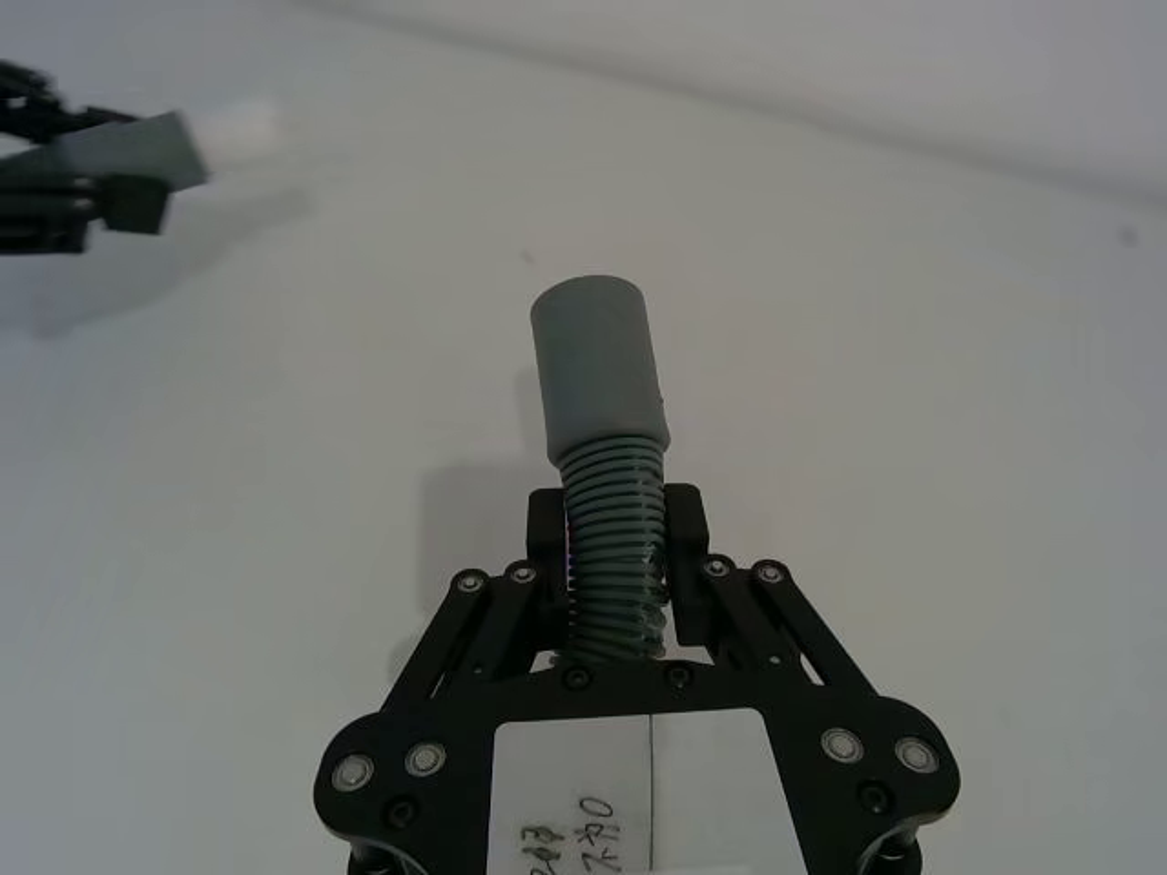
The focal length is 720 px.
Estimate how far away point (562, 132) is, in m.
0.301
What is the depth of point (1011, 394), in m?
0.232
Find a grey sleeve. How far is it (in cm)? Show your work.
Location: (597, 356)
Edge pixels: (539, 377), (654, 358)
Apparent size = sqrt((654 - 539)^2 + (377 - 358)^2) = 117 px
Real size: about 2.9 cm
Depth = focal length * real size / apparent size = 720 * 2.9 / 117 = 17.8 cm
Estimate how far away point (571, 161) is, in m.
0.290
